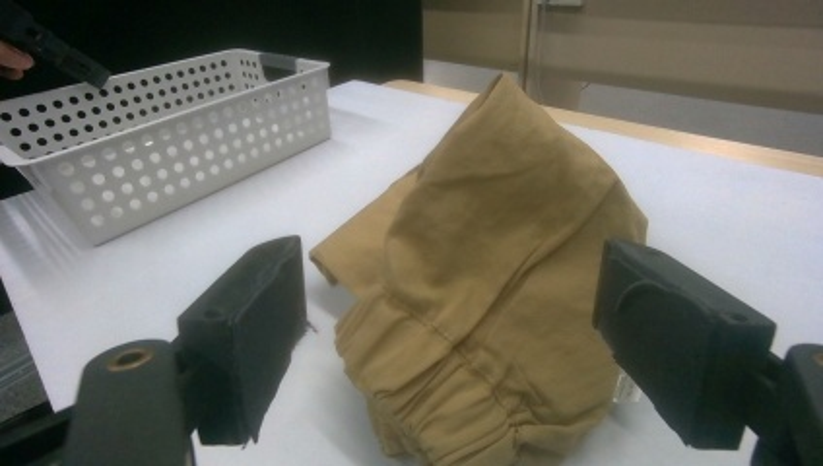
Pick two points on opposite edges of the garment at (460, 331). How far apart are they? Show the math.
Actual size ≈ 15.4 cm
Opposite edges: (370, 416), (620, 183)
Size in pixels = √((620 − 370)² + (416 − 183)²) = 342 px
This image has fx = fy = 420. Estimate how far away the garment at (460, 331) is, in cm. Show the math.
Distance from the camera = focal length × actual size / size in pixels = 420 × 15.4 / 342 = 18.9 cm
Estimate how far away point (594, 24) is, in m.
1.342
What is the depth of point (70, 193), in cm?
32.2
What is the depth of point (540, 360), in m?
0.181
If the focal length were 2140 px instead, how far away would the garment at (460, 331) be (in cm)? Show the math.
Distance from the camera = focal length × actual size / size in pixels = 2140 × 15.4 / 342 = 96.4 cm
